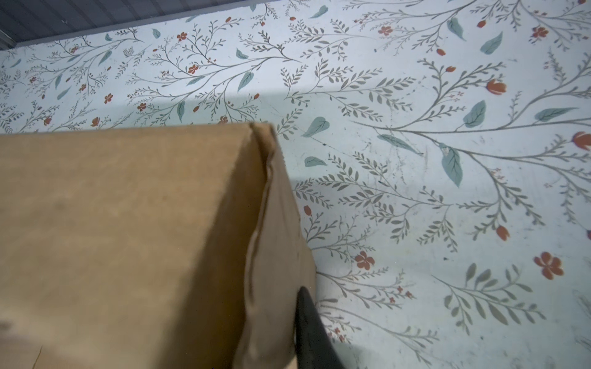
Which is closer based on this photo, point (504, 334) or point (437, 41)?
point (504, 334)

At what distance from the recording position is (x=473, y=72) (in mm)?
209

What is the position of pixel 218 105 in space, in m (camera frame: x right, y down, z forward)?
(-0.086, -0.090, 0.270)

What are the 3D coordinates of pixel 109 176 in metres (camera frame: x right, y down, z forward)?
(-0.053, -0.001, 0.063)

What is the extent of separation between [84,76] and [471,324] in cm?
58.4

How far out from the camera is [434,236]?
0.568 ft

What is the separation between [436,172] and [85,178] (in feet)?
0.77

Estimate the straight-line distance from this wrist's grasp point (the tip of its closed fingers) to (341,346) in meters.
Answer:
0.11

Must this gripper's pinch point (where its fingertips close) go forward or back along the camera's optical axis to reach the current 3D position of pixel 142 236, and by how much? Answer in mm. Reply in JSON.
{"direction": "back", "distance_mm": 41}

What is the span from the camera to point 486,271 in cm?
15.8

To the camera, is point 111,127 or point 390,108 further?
point 111,127

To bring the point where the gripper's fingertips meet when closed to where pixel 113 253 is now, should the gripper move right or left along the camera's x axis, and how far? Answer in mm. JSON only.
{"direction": "left", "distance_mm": 42}

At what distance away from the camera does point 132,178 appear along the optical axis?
0.06m

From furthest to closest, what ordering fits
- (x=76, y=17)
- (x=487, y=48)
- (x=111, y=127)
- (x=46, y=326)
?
(x=76, y=17)
(x=111, y=127)
(x=487, y=48)
(x=46, y=326)

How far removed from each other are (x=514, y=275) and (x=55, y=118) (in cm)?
59.4

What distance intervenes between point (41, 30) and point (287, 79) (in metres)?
0.61

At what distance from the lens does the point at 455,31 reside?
0.23 meters

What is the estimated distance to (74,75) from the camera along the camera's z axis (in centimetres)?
36.2

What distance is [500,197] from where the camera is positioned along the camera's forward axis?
171 millimetres

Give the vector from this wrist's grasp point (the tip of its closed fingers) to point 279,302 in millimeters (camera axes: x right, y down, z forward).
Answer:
(-1, -12, -24)

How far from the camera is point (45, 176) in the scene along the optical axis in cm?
6.9

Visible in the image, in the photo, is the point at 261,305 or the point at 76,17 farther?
the point at 76,17

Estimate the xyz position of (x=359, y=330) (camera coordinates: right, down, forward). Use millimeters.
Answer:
(60, 112, 164)

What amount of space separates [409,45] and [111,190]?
0.976ft

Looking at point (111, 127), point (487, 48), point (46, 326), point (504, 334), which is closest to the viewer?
point (46, 326)

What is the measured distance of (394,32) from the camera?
245mm
